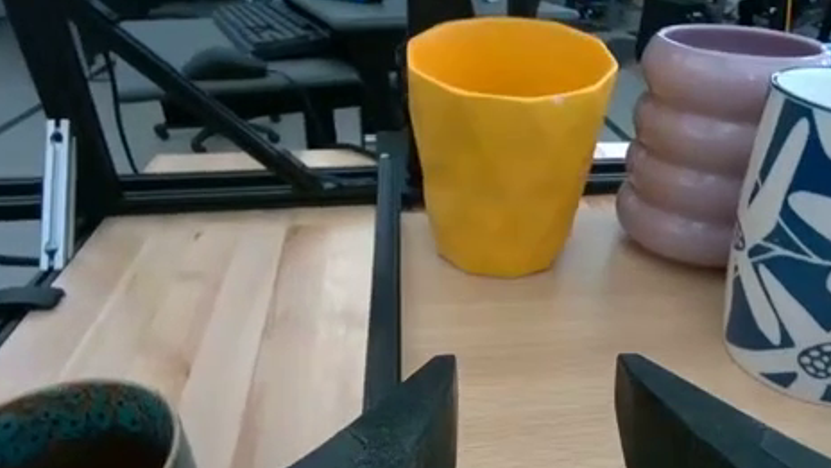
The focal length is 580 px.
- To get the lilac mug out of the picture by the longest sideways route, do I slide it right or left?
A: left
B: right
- A
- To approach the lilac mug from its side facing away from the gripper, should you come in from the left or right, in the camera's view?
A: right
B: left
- A
